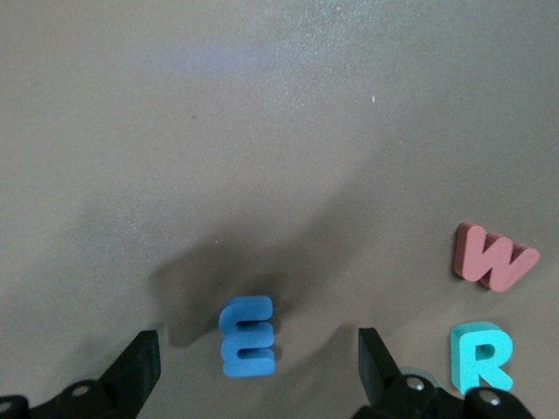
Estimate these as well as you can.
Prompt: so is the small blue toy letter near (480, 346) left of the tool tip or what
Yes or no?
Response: no

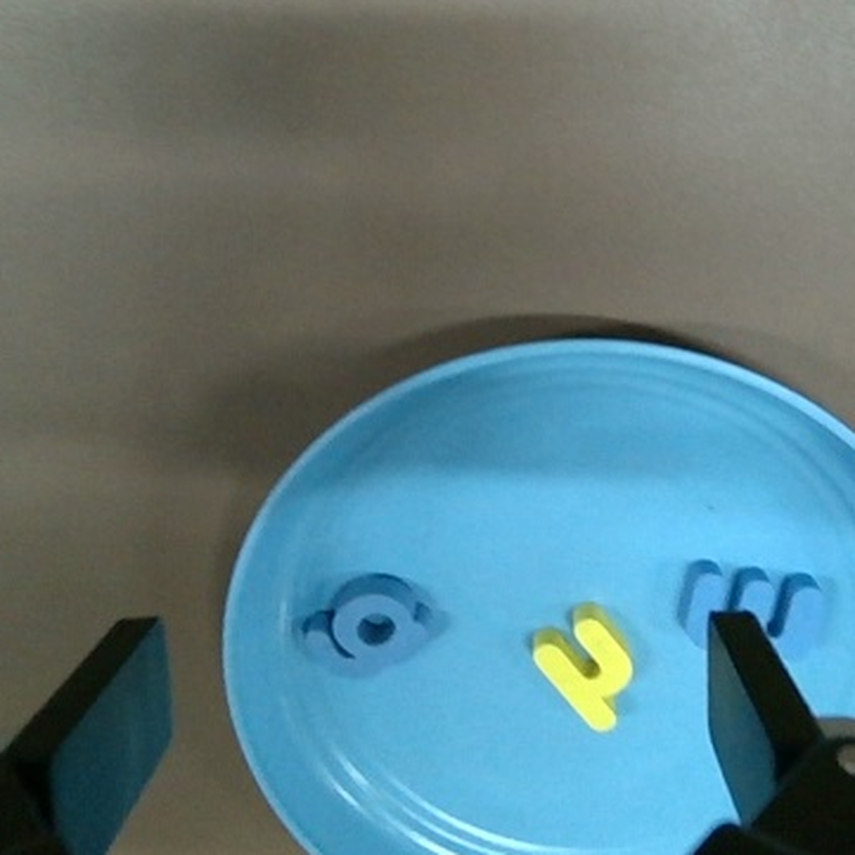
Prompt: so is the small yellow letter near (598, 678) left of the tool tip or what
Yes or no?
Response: no

